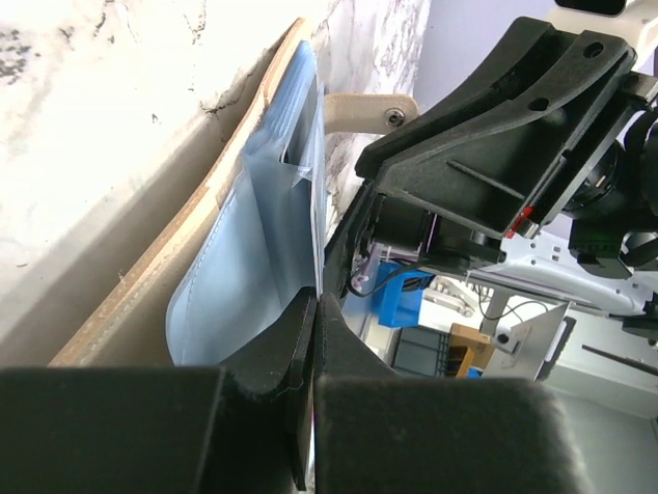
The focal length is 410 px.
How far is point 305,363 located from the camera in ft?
0.271

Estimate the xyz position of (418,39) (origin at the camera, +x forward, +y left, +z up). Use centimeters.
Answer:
(56.3, -12.5, 28.7)

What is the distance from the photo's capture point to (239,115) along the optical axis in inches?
5.22

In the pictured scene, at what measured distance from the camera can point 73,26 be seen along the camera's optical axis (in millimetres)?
69

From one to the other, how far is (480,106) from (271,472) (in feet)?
0.634

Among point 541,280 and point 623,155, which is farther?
point 541,280

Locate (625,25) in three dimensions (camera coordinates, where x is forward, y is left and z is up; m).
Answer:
(0.195, -0.143, 0.107)

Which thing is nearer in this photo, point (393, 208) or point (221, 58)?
point (221, 58)

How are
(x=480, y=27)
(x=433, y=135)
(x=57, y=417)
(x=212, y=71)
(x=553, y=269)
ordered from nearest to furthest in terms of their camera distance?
(x=57, y=417) → (x=212, y=71) → (x=433, y=135) → (x=553, y=269) → (x=480, y=27)

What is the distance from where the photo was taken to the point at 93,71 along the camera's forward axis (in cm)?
7.5

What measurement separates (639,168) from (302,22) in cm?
22.0

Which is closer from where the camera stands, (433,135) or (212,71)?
(212,71)

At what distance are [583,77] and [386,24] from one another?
0.633 feet

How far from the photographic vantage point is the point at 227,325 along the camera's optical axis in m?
0.121

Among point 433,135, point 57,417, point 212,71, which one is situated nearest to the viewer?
point 57,417

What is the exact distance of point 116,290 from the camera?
86 millimetres

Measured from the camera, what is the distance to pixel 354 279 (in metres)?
0.489

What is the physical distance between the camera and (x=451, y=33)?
62.6cm

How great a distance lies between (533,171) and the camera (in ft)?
0.643

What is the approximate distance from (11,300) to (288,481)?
0.059 meters

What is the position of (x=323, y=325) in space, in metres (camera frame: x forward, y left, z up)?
(0.106, 0.002, -0.021)

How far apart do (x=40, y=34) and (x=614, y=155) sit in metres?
0.273

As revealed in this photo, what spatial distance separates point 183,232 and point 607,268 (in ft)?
1.030
